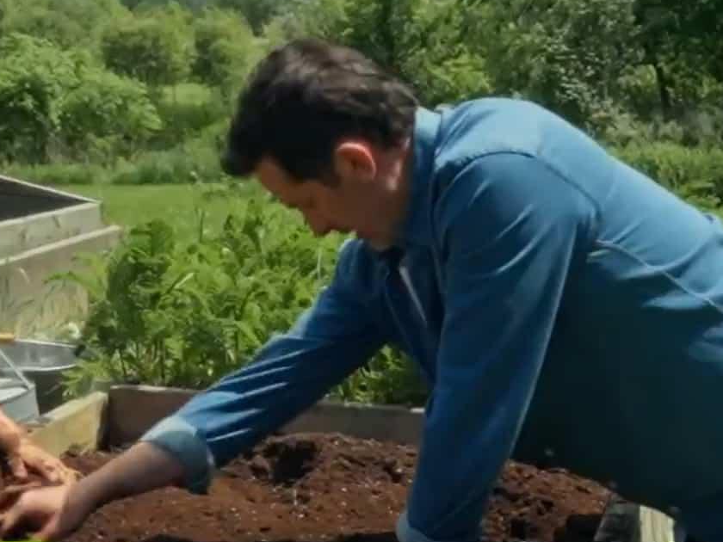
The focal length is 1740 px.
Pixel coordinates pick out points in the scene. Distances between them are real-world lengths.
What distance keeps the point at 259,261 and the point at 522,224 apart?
7.93 ft

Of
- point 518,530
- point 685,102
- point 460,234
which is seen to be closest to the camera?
point 460,234

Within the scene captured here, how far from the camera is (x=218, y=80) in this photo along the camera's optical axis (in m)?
43.8

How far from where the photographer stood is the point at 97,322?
5.05 m

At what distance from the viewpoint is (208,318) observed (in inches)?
188

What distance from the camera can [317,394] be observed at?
11.6ft

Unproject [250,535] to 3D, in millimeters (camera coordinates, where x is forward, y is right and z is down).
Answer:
(3580, -227, 545)

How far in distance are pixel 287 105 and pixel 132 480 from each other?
3.15 feet

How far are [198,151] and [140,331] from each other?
2399 cm

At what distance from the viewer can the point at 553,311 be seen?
2.89m

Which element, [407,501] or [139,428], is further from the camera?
[139,428]

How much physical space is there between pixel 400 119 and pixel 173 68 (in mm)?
42890

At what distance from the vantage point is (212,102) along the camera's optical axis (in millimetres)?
38186

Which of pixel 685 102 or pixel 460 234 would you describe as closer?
pixel 460 234

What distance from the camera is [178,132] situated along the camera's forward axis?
35157 millimetres

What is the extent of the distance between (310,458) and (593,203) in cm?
136

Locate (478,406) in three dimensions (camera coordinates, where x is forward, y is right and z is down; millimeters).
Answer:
(2869, 188, 220)

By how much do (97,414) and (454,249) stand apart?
73.5 inches

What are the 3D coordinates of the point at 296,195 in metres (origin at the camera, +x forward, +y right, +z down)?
(2.96, -0.11, -0.13)

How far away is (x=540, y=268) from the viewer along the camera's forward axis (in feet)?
9.36

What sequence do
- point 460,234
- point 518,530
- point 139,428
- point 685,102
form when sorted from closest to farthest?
1. point 460,234
2. point 518,530
3. point 139,428
4. point 685,102

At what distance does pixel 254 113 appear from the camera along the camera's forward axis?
2.89 metres
